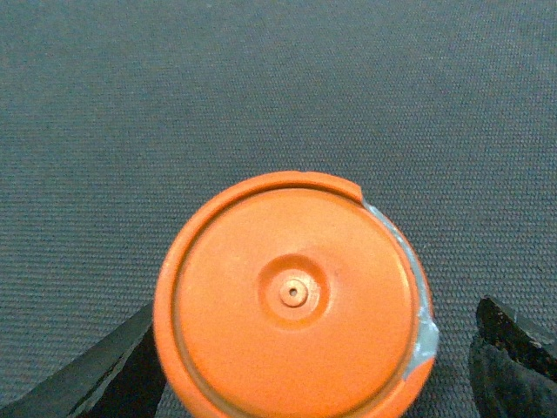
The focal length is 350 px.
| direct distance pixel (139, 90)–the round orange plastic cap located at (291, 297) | 0.16 metres |
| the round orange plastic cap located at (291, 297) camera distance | 0.07 metres |
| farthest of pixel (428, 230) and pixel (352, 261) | Pixel (428, 230) |
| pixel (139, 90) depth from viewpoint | 0.18 metres |
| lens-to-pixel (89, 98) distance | 0.18 metres |
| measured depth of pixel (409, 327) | 0.07 metres |
